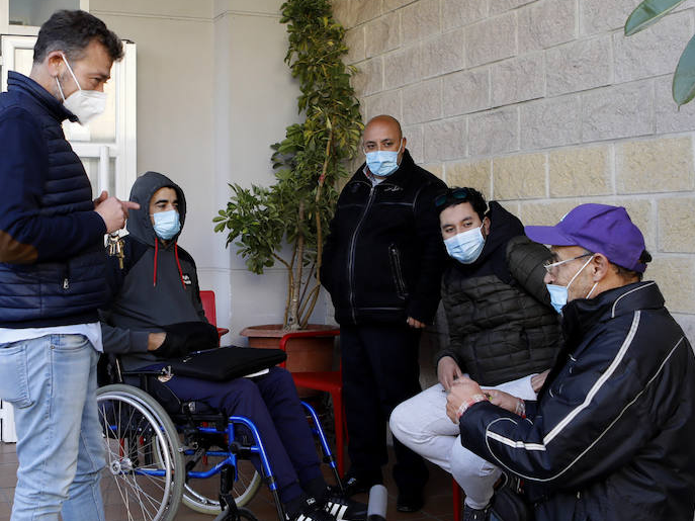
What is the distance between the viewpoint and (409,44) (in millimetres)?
4905

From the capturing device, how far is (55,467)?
8.16 ft

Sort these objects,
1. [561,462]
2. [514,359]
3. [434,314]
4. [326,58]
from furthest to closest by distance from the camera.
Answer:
[326,58] → [434,314] → [514,359] → [561,462]

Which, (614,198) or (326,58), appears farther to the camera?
(326,58)

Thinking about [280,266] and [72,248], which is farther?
[280,266]

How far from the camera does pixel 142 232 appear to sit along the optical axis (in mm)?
3755

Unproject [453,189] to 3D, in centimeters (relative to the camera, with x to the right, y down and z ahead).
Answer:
(40, -27, 381)

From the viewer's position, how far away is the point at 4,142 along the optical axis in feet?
7.78

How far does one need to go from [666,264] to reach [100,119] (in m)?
3.28

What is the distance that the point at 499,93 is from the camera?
421 centimetres

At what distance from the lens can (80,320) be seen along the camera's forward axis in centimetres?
253

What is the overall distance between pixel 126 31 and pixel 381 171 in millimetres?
2201

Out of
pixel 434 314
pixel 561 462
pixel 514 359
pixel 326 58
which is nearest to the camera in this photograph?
pixel 561 462

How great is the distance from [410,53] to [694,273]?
213 cm

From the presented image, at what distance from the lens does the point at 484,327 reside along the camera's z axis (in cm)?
351

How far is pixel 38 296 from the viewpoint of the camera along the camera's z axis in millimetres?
2445

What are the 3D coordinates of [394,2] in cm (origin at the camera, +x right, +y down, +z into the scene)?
(23, -130, 503)

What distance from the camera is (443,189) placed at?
4242 mm

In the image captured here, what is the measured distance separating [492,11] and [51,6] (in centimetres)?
253

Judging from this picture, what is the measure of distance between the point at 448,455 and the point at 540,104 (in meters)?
1.46

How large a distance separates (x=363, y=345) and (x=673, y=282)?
139 centimetres

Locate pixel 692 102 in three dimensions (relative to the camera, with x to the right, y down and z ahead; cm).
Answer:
(109, -50, 320)

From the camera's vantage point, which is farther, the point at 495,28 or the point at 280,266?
the point at 280,266
